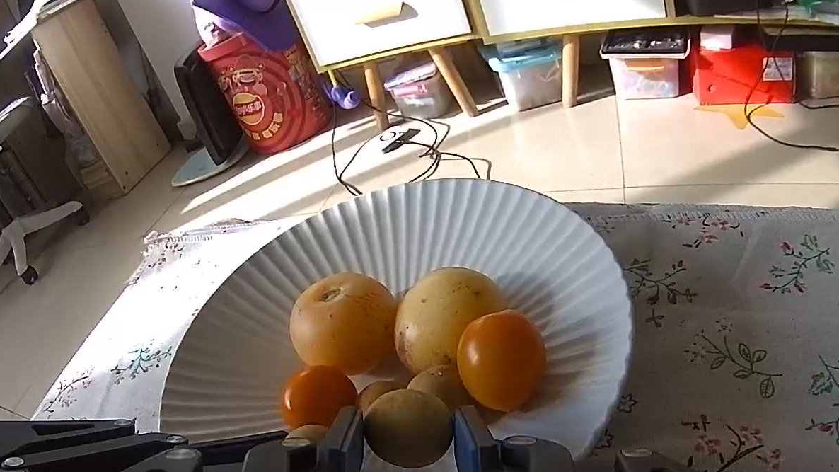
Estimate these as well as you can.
Question: I'm about to grab the orange tomato seen at x=500, y=364. How wide is it in cm?
Answer: 3.1 centimetres

Question: As seen in the photo, which lies farther from the camera: the orange tomato seen at x=500, y=364 or the white ribbed plate?
Answer: The white ribbed plate

